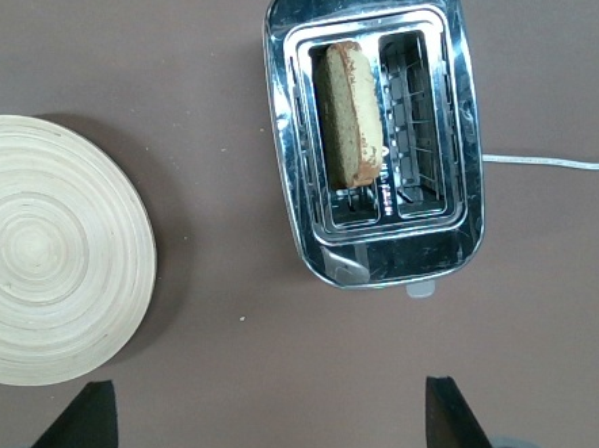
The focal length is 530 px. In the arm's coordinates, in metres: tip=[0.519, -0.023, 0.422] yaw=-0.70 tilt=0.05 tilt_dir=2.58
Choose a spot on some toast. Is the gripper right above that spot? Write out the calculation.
Toast: pixel (351, 113)
Going straight down, the gripper lands at: (306, 234)
Gap right in the image ~ 0.035 m
Gap up in the image ~ 0.092 m
Image right, in the arm's axes = (cos(yaw), sin(yaw)) = (cos(-0.70), sin(-0.70)) = (0.765, -0.644)
Image up, in the arm's axes = (-sin(yaw), cos(yaw)) = (0.644, 0.765)
Move = gap right * image right + gap up * image up = 0.035 * (0.765, -0.644) + 0.092 * (0.644, 0.765) = (0.086, 0.048) m
New position = tip + move = (0.519, -0.023) + (0.086, 0.048) = (0.605, 0.025) m
Length of the move = sqrt(0.086**2 + 0.048**2) = 0.098 m
Lined up (within 0.02 m)? 0.098 >= 0.02, so no
